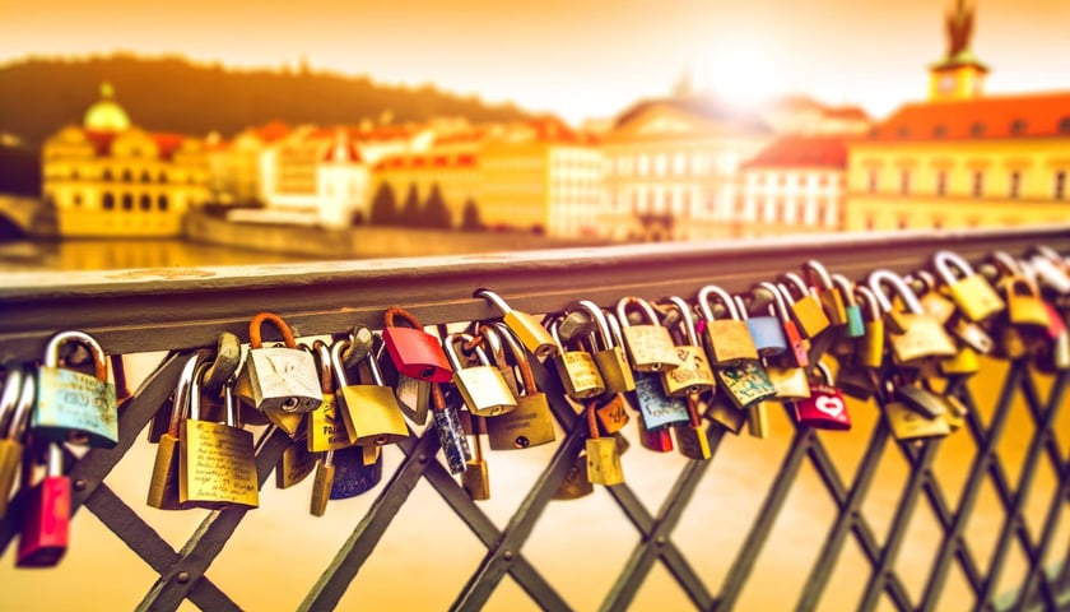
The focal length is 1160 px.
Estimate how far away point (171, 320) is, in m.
0.58
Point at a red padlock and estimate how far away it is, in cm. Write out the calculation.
Location: (45, 513)
Opposite edges: (40, 566), (54, 443)
Size in pixels = sqrt((54 - 40)**2 + (566 - 443)**2) = 124 px
Real size ~ 5.6 cm
Distance from the camera = focal length * real size / size in pixels = 1160 * 5.6 / 124 = 52.4 cm
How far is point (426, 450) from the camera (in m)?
0.68
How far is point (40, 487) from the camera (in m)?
0.52
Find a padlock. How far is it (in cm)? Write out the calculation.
Location: (172, 440)
Opposite edges: (158, 508), (195, 353)
Size in pixels = sqrt((195 - 158)**2 + (508 - 353)**2) = 159 px
Real size ~ 7.8 cm
Distance from the camera = focal length * real size / size in pixels = 1160 * 7.8 / 159 = 56.9 cm
